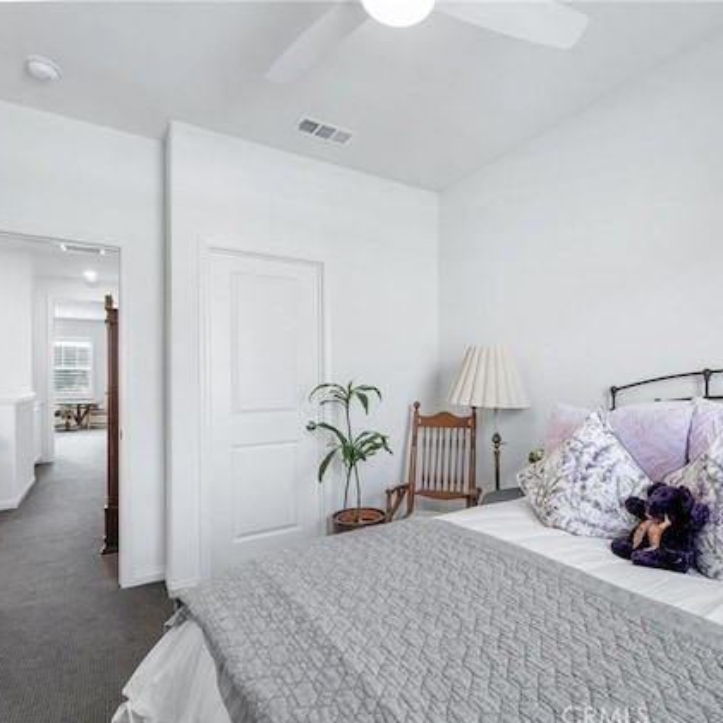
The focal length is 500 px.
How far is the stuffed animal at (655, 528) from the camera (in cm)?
135.8
